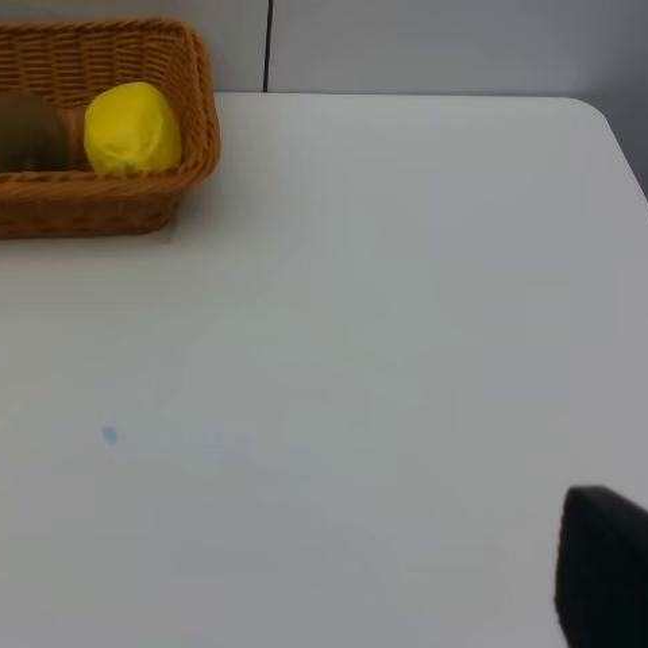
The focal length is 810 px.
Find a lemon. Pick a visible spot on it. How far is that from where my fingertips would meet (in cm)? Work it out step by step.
Where the fingertips would meet: pixel (254, 537), depth ≈ 12.0 cm
Lemon: pixel (132, 124), depth ≈ 46.4 cm
Forward = object depth - fingertip depth = 46.4 - 12.0 = 34.4 cm
Right of the fingertips ≈ -5.5 cm
Down from the fingertips ≈ -14.7 cm
Total distance = √(forward² + right² + down²) = √(34.4² + (-5.5)² + (-14.7)²) = 37.8 cm
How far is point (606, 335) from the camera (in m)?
0.45
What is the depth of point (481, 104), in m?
0.60
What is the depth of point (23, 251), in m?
0.49
